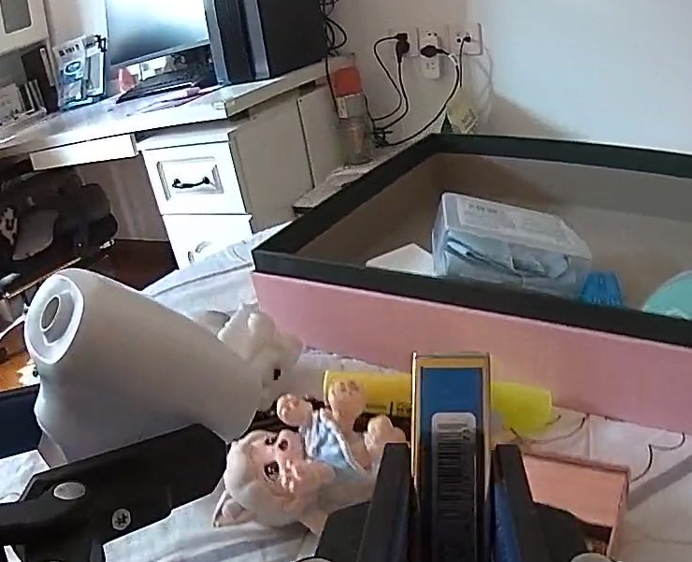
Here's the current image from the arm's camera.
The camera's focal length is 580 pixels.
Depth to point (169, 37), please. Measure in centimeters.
162.5 centimeters

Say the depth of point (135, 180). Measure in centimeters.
229.0 centimeters

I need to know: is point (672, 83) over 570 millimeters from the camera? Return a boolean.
true

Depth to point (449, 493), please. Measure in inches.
3.8 inches

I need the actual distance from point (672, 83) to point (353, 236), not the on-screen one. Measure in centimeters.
116.3 centimeters

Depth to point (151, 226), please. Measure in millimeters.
2380 millimeters

